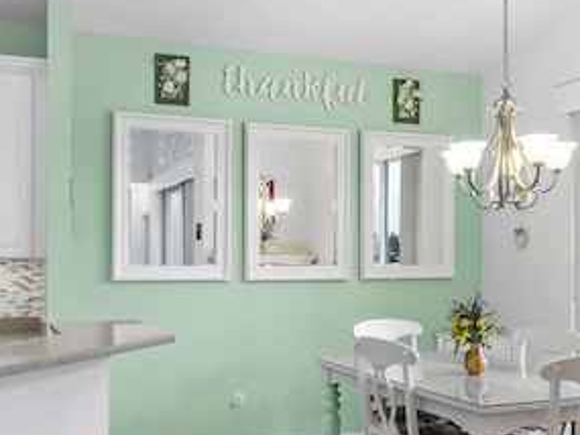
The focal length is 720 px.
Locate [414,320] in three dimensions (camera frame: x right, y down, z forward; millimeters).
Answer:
(904, 762, 5252)

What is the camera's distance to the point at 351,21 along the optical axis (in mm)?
4672

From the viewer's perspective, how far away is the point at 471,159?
3.40 m

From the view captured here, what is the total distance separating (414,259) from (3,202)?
2.91 m

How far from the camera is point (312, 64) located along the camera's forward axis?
5.04 m

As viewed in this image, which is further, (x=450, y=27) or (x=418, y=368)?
(x=450, y=27)

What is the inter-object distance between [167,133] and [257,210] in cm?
77

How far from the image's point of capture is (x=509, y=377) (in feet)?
11.1

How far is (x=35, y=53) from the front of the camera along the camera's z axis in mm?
4268

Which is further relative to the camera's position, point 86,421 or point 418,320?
point 418,320

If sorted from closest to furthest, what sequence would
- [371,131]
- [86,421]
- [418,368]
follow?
[86,421] < [418,368] < [371,131]

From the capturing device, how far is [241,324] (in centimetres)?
471

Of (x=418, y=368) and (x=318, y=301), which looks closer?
(x=418, y=368)

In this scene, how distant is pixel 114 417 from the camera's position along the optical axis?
4.34 metres

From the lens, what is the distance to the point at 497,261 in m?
5.36

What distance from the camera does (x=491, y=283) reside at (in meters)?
5.40

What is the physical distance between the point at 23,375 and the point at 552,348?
299cm

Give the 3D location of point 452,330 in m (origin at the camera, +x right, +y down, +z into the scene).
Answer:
(0.78, 0.55, 3.47)

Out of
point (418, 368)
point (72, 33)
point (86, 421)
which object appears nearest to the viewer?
point (86, 421)

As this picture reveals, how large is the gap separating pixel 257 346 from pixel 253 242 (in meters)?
0.70

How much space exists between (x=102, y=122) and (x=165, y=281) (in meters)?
1.06

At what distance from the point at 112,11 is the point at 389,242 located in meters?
2.46

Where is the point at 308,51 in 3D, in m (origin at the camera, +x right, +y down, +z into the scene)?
(0.12, -1.12, 4.96)
